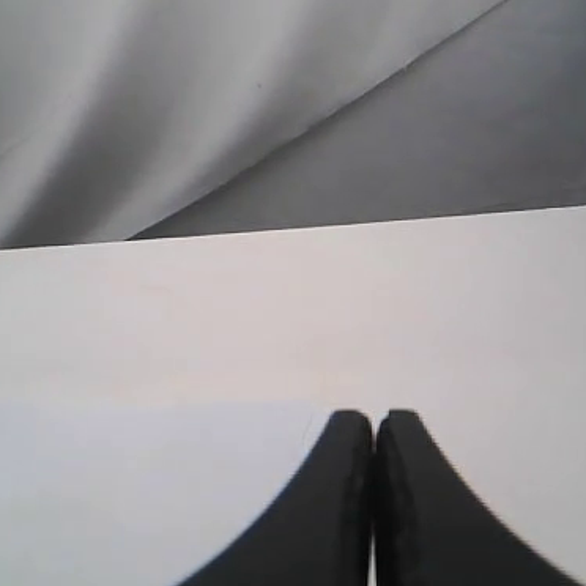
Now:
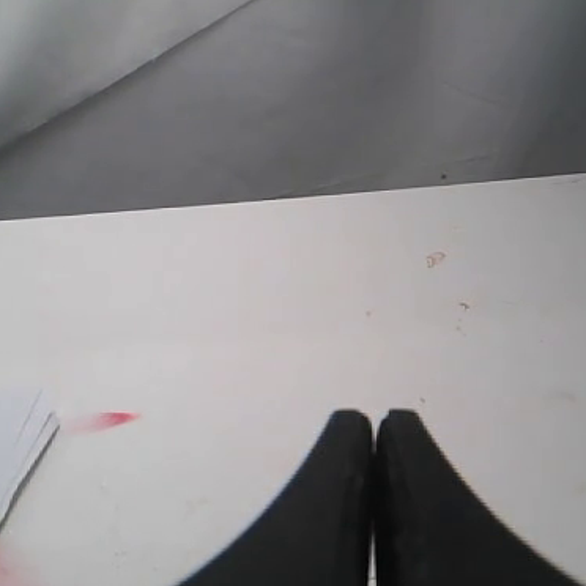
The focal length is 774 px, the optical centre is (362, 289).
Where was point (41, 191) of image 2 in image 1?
[298, 195]
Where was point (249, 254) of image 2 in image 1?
[505, 270]
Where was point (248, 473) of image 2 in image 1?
[517, 512]
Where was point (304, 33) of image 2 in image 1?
[560, 30]
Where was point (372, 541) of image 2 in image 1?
on the gripper
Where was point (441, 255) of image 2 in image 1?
out of view
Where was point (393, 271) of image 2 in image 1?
out of view
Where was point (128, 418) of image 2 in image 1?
hidden
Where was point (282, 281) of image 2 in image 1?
[542, 301]
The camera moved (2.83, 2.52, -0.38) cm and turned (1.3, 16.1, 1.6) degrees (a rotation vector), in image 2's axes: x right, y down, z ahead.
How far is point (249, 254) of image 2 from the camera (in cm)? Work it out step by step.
Same point in image 1: (505, 270)
Lens distortion: small
With the camera's turn undone = (505, 270) rotated by (-1.3, -16.1, -1.6) degrees = (285, 287)
Disparity in x = 285 - 249 = 36 px
Pixels from centre = 285 - 362 = -77 px
Depth = (focal length * move right - pixels from centre * move ahead) / disparity = (774 * 2.83 - (-77) * (-0.38)) / 36 = (2190.42 - 29.26) / 36 = 2161.16 / 36 = 60.0 cm
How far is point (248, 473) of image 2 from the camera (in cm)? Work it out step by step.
Same point in image 1: (517, 512)
Lens distortion: small
With the camera's turn undone = (517, 512) rotated by (-1.3, -16.1, -1.6) degrees = (304, 526)
Disparity in x = 304 - 248 = 56 px
Pixels from centre = 304 - 362 = -58 px
Depth = (focal length * move right - pixels from centre * move ahead) / disparity = (774 * 2.83 - (-58) * (-0.38)) / 56 = (2190.42 - 22.04) / 56 = 2168.38 / 56 = 38.7 cm
